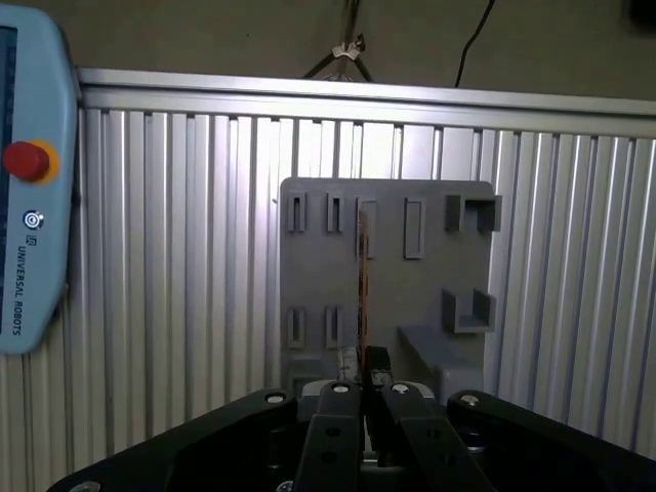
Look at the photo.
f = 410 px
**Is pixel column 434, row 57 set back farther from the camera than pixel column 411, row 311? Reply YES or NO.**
YES

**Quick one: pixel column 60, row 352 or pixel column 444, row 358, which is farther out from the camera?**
Pixel column 60, row 352

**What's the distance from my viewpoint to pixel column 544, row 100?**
Approximately 15.4 in

